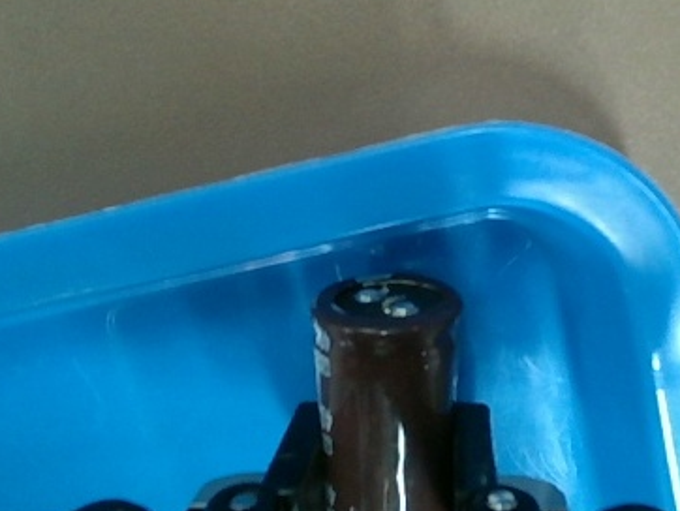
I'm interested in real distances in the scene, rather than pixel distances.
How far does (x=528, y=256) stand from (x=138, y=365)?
0.091m

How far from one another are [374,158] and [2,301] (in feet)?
0.234

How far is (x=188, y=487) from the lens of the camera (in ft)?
0.599

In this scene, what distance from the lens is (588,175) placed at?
11.6 cm

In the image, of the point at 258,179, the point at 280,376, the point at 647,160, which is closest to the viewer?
the point at 258,179

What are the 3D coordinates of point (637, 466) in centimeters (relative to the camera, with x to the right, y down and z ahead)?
(6.0, 4.3, 14.4)

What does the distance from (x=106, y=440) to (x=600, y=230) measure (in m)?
0.125

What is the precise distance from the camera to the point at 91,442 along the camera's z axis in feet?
0.596

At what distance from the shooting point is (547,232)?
138 mm

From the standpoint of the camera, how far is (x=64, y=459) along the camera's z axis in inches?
7.25

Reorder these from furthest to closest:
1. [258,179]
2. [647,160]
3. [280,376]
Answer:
1. [280,376]
2. [647,160]
3. [258,179]

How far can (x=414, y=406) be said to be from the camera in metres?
0.138

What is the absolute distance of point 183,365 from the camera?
0.173 m

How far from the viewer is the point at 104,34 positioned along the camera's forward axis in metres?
0.154

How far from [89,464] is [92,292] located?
6.6 cm

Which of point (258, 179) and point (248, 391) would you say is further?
point (248, 391)

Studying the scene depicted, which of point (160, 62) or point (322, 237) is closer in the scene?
point (322, 237)

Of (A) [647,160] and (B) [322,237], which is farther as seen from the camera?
(A) [647,160]

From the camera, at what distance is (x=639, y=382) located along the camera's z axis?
0.130 m

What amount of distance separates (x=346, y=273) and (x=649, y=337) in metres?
0.065

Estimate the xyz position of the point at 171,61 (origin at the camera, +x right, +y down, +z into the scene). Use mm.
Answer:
(-34, -40, 154)

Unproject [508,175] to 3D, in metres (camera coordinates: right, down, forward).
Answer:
(0.028, -0.013, 0.118)
